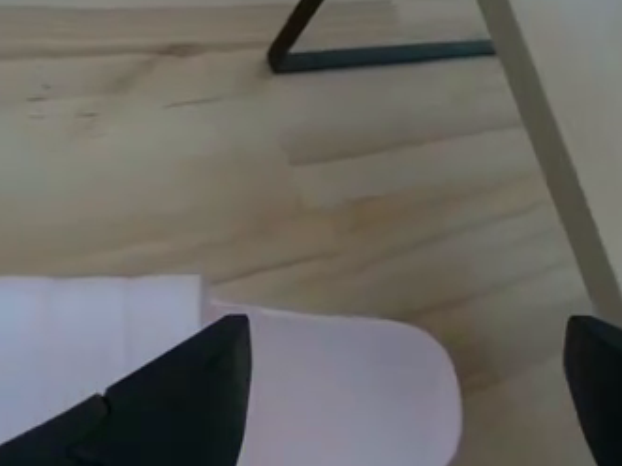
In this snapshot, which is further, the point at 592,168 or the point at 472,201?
the point at 472,201

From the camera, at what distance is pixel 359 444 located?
0.253 meters

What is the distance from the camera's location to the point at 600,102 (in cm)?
19.7

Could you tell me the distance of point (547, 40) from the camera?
0.194 m

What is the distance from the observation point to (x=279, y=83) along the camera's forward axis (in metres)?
0.322

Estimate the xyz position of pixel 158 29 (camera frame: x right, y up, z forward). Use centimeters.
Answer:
(-7.3, 9.8, 30.0)

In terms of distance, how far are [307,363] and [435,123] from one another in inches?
7.03

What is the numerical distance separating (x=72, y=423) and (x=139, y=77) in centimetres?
24.5

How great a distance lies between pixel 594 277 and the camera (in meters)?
0.182

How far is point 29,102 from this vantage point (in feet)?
0.865

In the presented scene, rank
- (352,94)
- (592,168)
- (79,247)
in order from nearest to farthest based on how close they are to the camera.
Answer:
(592,168) < (79,247) < (352,94)

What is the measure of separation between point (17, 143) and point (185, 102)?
7.5 cm

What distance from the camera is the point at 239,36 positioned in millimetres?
318

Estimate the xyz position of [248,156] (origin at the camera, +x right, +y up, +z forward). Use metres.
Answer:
(-0.030, 0.037, 0.302)

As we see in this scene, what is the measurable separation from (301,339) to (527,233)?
0.185m

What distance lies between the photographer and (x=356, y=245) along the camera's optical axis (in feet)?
1.031

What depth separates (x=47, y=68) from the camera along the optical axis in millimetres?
271

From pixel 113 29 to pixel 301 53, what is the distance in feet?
0.313

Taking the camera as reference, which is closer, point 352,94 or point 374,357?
point 374,357

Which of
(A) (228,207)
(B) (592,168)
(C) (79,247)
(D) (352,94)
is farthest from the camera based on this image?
(D) (352,94)

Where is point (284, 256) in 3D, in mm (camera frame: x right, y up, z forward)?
(-12, -11, 295)

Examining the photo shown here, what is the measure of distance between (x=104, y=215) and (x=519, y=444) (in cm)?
24.4

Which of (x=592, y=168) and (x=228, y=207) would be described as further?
(x=228, y=207)
